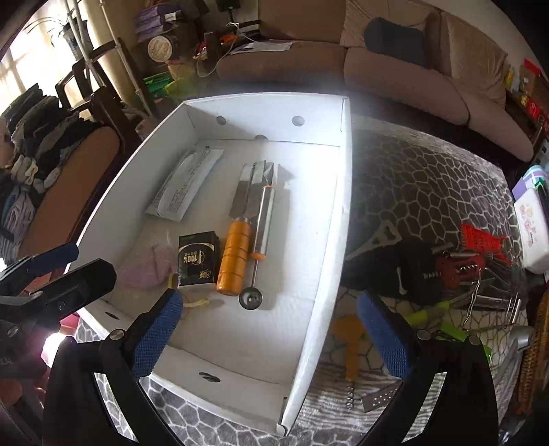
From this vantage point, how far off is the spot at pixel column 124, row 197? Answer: ~26.8 centimeters
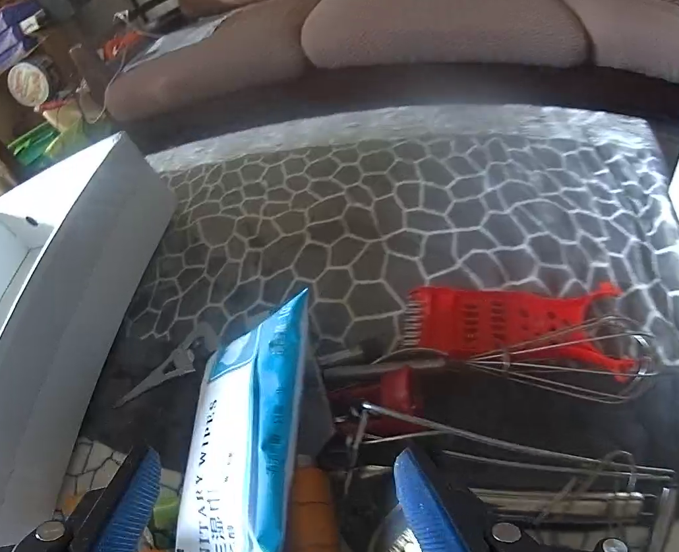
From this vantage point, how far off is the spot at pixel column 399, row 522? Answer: ~13.9 centimeters
